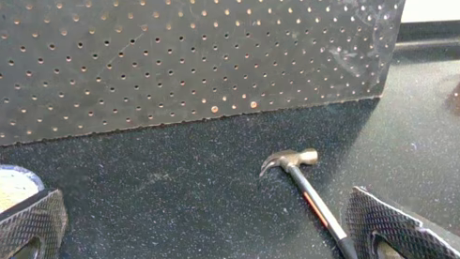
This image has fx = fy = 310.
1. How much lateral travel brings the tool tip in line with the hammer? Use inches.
3.5 inches right, roughly.
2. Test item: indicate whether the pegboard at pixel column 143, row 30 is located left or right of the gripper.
Easy: left.
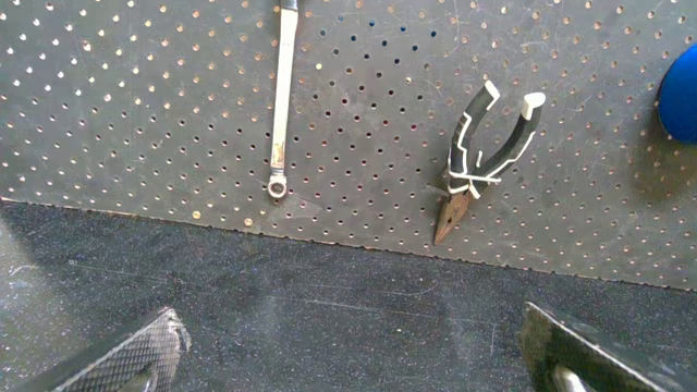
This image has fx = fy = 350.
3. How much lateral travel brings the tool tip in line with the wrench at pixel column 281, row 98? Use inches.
2.6 inches left, roughly.
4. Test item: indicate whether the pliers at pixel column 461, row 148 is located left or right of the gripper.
Easy: right.
